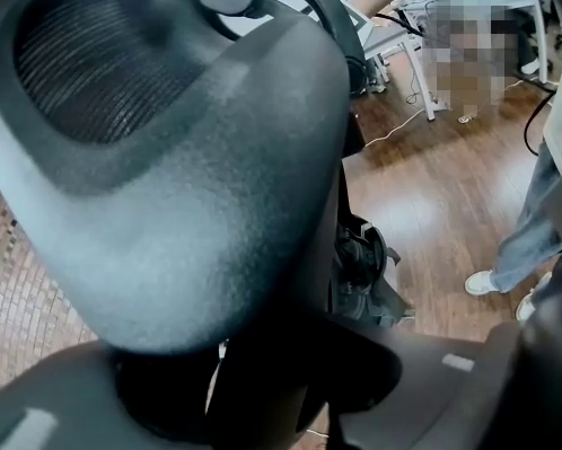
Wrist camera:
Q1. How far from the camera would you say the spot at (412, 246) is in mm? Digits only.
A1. 855

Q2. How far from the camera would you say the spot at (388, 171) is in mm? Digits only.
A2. 1173

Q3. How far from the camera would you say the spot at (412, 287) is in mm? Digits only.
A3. 759

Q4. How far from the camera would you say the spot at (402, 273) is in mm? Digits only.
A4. 824

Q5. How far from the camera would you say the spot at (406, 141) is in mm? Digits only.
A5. 1170

